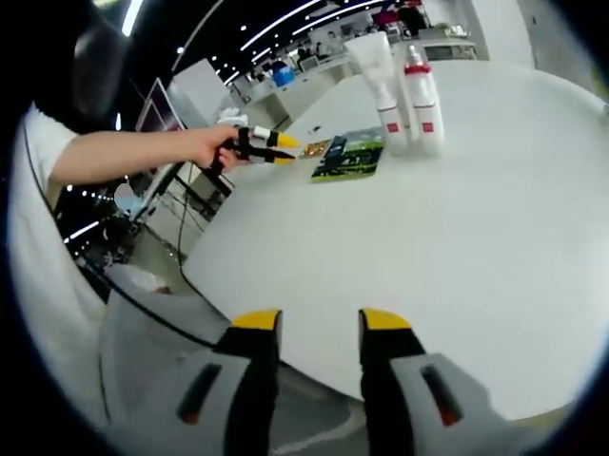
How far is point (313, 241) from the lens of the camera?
250 millimetres

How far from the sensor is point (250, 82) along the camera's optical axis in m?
4.092

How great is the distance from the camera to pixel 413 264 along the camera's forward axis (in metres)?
0.171

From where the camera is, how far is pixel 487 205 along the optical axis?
15.9cm

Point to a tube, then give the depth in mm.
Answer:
(375, 76), 207 mm

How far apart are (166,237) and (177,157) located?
158.4 cm

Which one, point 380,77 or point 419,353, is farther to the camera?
point 380,77

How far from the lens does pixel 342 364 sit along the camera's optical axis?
0.142m

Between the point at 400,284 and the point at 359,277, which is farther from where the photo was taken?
the point at 359,277

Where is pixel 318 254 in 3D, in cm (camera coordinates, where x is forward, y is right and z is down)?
(23.3, 0.1, 3.7)

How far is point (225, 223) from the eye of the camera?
40.2cm

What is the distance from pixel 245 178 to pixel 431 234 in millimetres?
479

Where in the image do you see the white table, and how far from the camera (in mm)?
(457,237), 161 mm

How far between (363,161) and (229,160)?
0.809 ft

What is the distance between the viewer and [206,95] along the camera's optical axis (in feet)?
10.876

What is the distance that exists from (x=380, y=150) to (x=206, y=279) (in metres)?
0.377

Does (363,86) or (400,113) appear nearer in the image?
(400,113)

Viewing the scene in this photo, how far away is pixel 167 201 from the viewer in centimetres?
134.3

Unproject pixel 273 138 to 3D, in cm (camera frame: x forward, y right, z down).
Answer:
(35.7, -8.5, -16.5)
